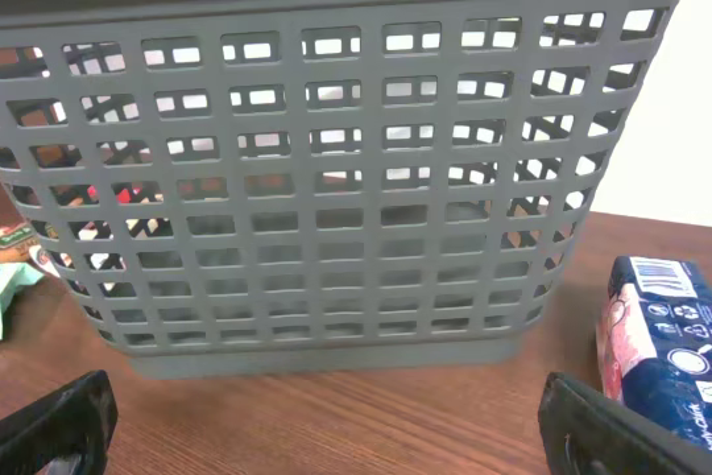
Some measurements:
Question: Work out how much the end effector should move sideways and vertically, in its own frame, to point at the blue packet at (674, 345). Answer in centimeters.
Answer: The gripper should go 19.5 cm right and 8.5 cm down.

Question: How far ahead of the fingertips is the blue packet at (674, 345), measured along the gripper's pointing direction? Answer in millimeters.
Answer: The blue packet at (674, 345): 123 mm.

